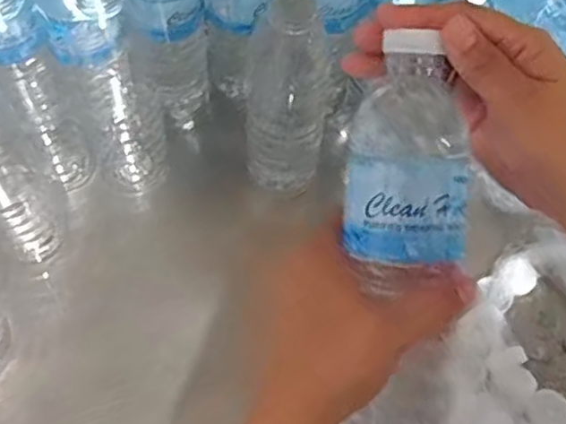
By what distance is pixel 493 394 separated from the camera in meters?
0.498

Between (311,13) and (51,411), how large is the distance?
0.364 meters

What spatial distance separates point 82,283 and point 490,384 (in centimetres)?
33.3

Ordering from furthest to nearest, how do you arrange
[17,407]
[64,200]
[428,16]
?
1. [64,200]
2. [17,407]
3. [428,16]

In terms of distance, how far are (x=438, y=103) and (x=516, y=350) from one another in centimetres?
26.1

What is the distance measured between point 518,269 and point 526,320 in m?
0.042

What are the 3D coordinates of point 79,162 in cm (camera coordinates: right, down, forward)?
(-18.1, -4.4, 59.5)

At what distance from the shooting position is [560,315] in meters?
0.555

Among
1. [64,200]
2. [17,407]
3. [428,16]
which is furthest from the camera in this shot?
[64,200]

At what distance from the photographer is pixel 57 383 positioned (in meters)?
0.551

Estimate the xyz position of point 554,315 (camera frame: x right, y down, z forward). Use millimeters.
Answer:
(220, 83, 555)

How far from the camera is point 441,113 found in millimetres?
337

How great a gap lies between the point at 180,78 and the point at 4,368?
0.969 feet

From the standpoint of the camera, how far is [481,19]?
317 mm

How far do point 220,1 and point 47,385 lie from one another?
336 millimetres

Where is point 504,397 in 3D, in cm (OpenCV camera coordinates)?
(16.2, 13.5, 50.5)

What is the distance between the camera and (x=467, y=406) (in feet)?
1.618

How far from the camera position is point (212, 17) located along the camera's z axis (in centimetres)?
54.7

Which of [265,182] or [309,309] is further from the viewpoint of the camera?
[265,182]

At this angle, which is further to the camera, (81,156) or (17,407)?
(81,156)

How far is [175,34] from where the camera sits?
0.548 m

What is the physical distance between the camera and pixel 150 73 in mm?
605
